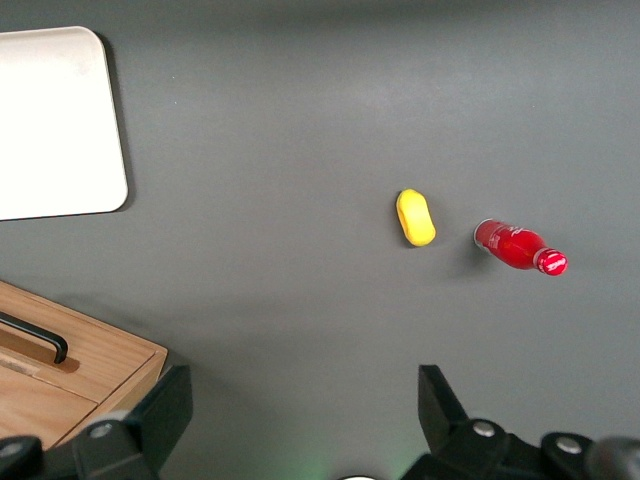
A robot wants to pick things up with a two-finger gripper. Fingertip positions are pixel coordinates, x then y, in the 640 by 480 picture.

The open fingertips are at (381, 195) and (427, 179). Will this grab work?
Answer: No

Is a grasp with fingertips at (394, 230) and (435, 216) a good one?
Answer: Yes

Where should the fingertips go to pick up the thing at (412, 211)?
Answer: [[393, 222], [432, 210]]

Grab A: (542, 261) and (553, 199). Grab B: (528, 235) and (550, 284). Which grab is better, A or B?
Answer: B

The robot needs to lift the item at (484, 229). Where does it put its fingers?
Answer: [[528, 276], [552, 237]]

